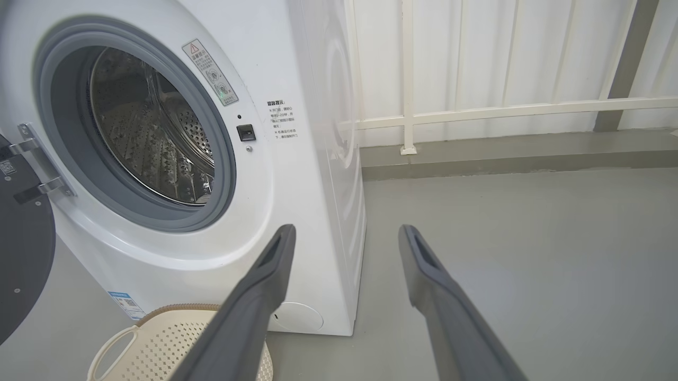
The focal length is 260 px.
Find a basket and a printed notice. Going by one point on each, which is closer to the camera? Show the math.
Basket: pixel (168, 331), depth ≈ 50.8 cm
Printed notice: pixel (281, 111), depth ≈ 29.8 cm
Comparison: 29.8 < 50.8
Closer: printed notice
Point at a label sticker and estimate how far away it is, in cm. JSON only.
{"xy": [194, 49], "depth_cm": 29.2}
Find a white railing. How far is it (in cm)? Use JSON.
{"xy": [408, 119], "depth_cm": 94.3}
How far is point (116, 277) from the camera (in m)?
0.530
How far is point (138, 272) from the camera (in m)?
0.503
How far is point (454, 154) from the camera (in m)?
1.003
